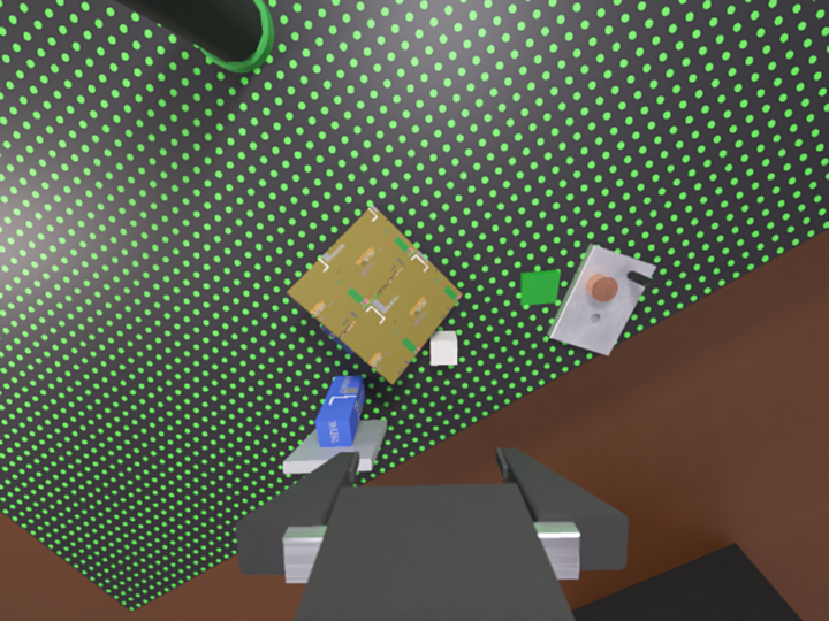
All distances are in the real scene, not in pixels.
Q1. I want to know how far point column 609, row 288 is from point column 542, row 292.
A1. 8.5 cm

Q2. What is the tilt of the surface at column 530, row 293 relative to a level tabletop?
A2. 17 degrees

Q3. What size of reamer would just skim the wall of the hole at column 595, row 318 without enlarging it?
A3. 1.5 cm

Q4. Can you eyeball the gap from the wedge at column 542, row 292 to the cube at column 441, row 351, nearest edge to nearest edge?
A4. 10.3 cm

